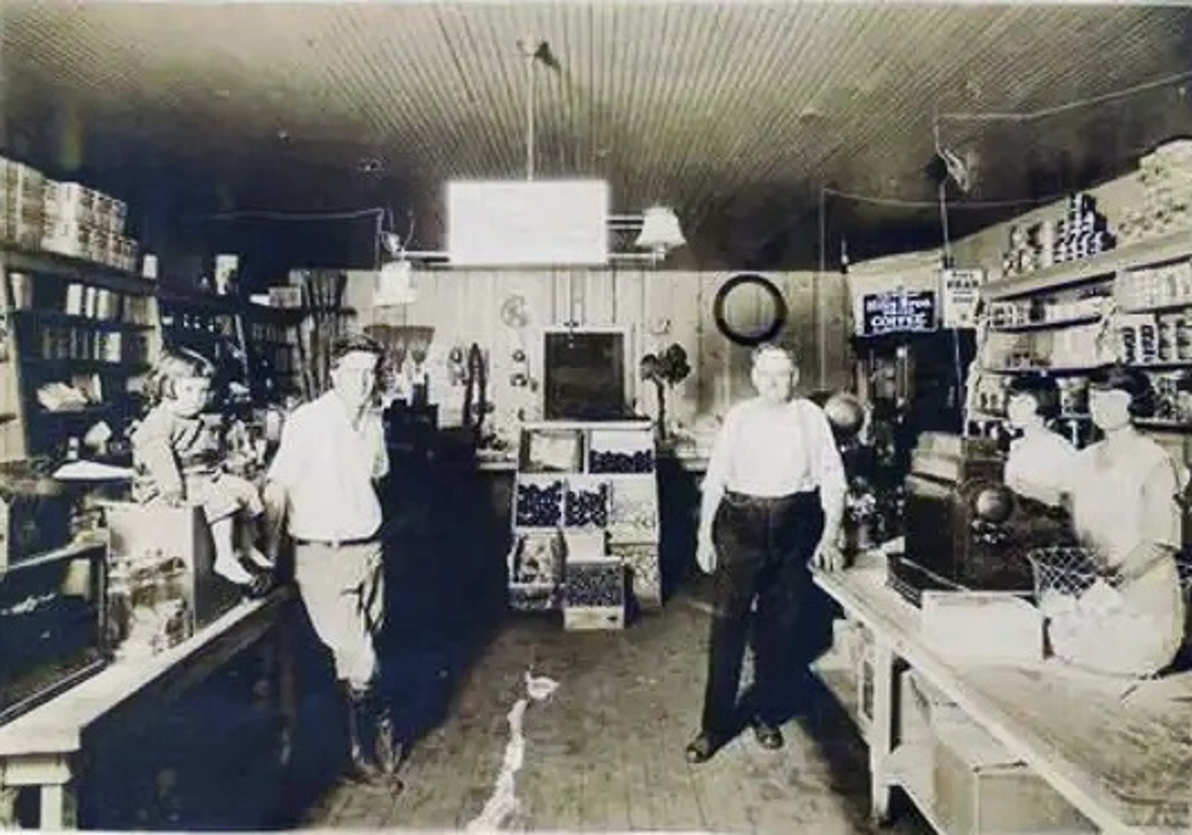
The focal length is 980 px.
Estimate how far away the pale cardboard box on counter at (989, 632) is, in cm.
221.5
